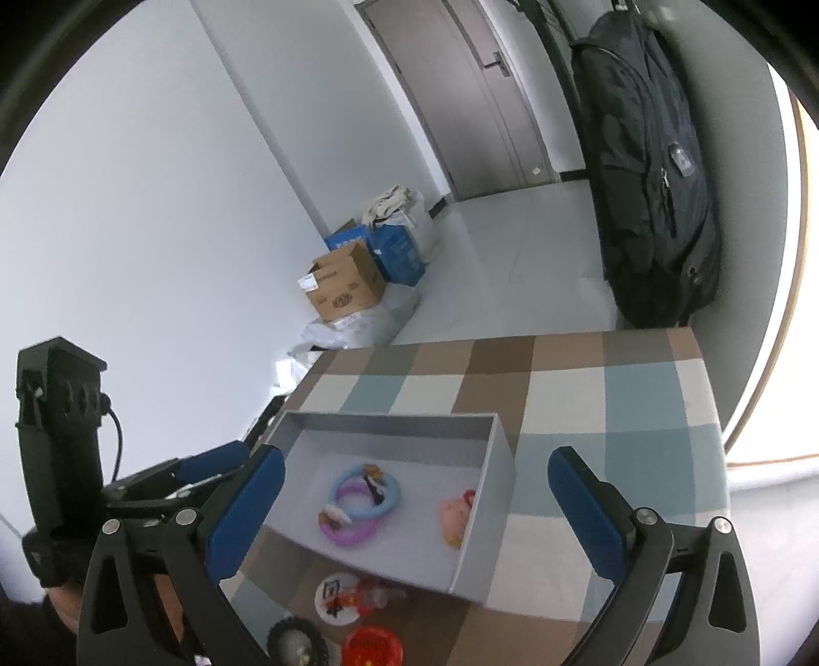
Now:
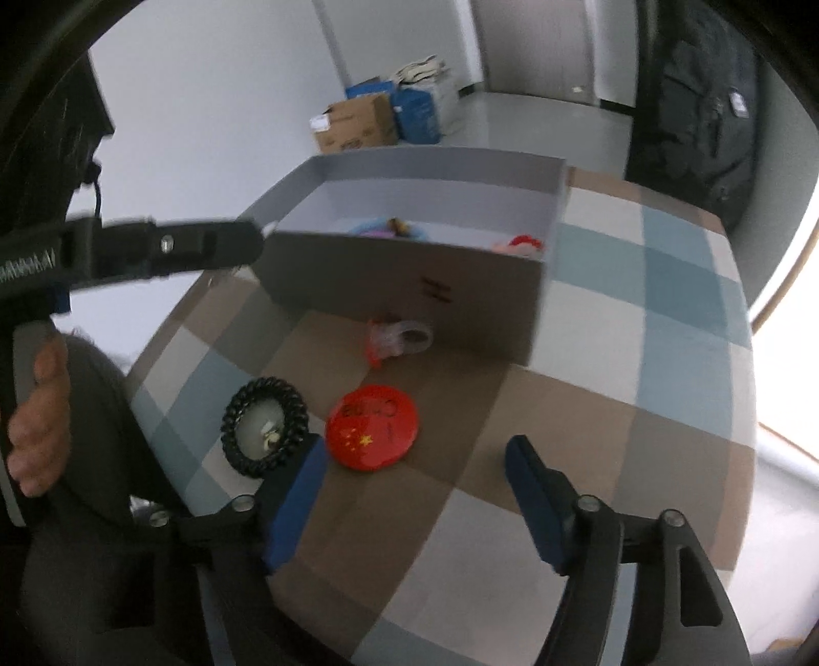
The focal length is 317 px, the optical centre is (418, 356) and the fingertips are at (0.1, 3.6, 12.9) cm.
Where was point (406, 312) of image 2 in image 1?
[383, 578]
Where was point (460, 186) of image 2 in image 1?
[414, 439]
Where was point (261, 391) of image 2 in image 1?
[290, 627]
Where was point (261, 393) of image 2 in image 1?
[291, 628]
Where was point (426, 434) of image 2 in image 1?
[410, 658]
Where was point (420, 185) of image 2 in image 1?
[381, 439]
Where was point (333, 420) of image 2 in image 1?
[346, 649]
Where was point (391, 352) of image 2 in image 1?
[376, 606]
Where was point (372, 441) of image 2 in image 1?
[372, 664]
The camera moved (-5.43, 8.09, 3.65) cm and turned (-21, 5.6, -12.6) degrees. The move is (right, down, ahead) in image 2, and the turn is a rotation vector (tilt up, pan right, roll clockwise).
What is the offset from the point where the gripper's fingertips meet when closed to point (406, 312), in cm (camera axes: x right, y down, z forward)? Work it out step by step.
In image 1: (383, 578)
Lens distortion: too large to triangulate
Depth by eye ≈ 14.7 cm
Right of the camera = (x − centre x) × depth ÷ focal length = (406 − 418) × 14.7 ÷ 317 = -0.6 cm
Down from the camera = (y − centre y) × depth ÷ focal length = (312 − 356) × 14.7 ÷ 317 = -2.0 cm
From the fingertips = (right, down, depth) − fingertips = (-0.6, -2.0, 14.7) − (0.1, 3.6, 12.9) = (-0.7, -5.6, 1.8) cm
Between the fingers? no
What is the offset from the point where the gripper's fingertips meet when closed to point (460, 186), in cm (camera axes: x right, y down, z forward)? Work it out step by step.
In image 1: (414, 439)
Lens distortion: too large to triangulate
Depth by eye ≈ 17.6 cm
Right of the camera ≈ 2.7 cm
Down from the camera ≈ -10.6 cm
From the fingertips = (right, down, depth) − fingertips = (2.7, -10.6, 17.6) − (0.1, 3.6, 12.9) = (2.6, -14.2, 4.7) cm
Between the fingers? no
